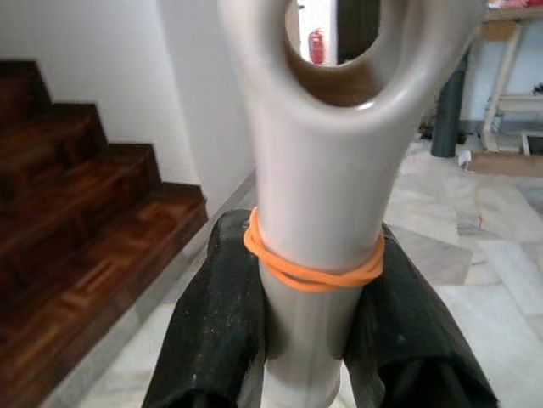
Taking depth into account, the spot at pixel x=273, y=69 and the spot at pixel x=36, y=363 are 98 centimeters apart.
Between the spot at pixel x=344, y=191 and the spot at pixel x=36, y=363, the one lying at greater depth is the spot at pixel x=36, y=363.
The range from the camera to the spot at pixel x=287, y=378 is 8 centimeters.
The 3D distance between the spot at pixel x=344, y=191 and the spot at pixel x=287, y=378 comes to 4 centimeters.
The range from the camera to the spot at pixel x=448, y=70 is 7 centimeters.
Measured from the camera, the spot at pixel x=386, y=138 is 7 centimeters away.
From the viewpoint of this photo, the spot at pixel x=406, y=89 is 6 centimeters away.
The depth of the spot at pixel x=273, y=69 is 6 centimeters.
